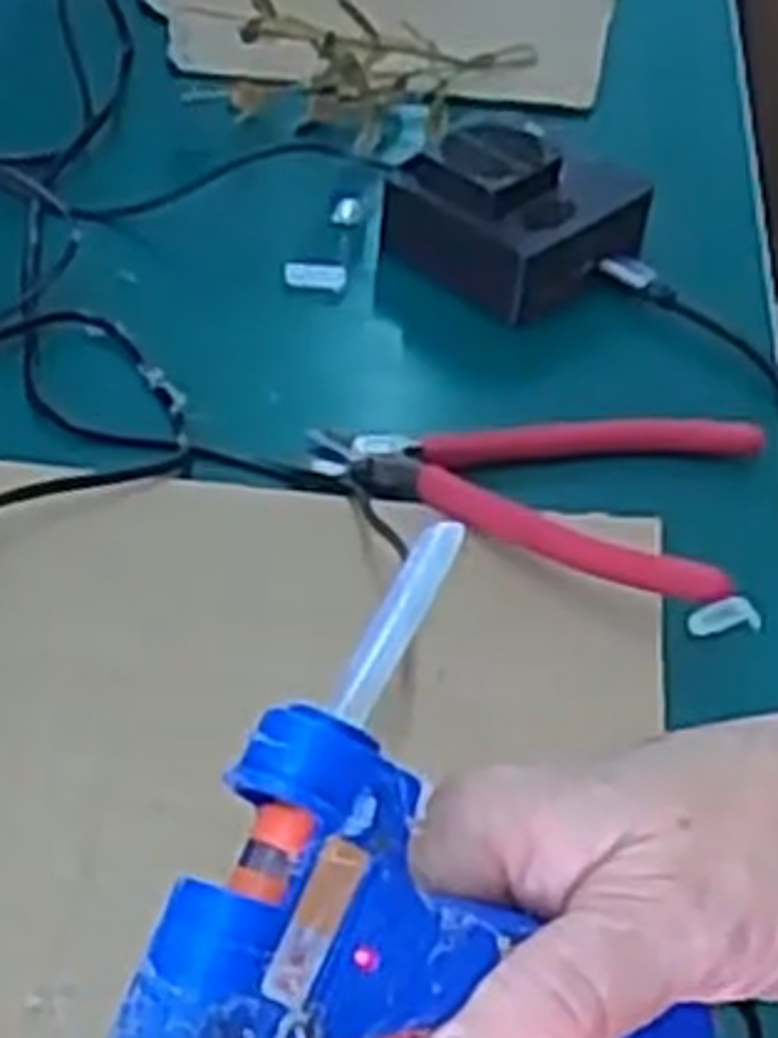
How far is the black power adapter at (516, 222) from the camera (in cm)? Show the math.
Opposite edges: (418, 152), (635, 259)
True size ~ 9.2 cm
Size in the image = sqrt((635 - 418)**2 + (259 - 152)**2) = 242 px
Focal length ~ 1650 px
Depth = focal length * true size / size in the image = 1650 * 9.2 / 242 = 62.7 cm
